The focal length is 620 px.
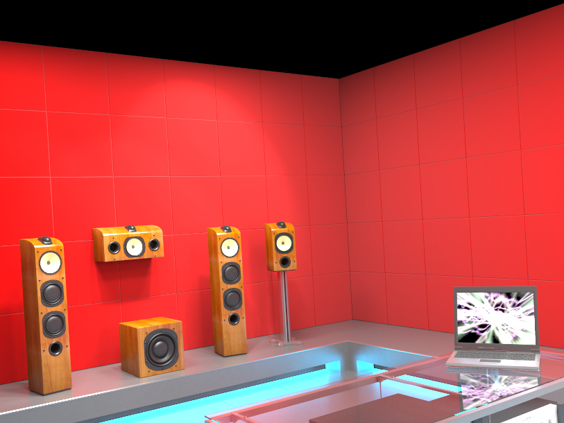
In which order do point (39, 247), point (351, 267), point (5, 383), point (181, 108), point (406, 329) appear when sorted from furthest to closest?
point (351, 267)
point (406, 329)
point (181, 108)
point (5, 383)
point (39, 247)

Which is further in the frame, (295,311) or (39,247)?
(295,311)

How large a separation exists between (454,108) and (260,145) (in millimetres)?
1753

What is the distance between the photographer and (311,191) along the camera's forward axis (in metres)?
6.15

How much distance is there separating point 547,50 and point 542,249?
147 cm

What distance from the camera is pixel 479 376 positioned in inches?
90.4

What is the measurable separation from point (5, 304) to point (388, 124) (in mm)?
3693

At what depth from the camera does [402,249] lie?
5810mm

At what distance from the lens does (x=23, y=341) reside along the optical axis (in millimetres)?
4443

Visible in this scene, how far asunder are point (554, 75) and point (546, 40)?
0.27 m

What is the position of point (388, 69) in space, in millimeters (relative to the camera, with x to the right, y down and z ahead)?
(999, -1337, 5881)

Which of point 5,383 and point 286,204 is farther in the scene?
point 286,204

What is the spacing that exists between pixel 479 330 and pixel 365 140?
12.1 ft

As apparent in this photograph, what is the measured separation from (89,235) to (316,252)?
2319 mm

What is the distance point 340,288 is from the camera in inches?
248

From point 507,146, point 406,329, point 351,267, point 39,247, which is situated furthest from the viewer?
point 351,267

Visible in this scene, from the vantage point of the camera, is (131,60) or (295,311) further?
(295,311)

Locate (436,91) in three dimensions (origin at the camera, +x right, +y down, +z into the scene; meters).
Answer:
(1.34, -1.04, 5.44)

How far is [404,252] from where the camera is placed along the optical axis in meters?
5.79

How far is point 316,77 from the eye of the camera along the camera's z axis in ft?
20.5

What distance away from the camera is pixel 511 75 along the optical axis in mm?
4858

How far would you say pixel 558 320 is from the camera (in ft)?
15.1

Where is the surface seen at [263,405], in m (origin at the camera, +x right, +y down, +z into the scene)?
(-0.06, 0.66, 2.07)
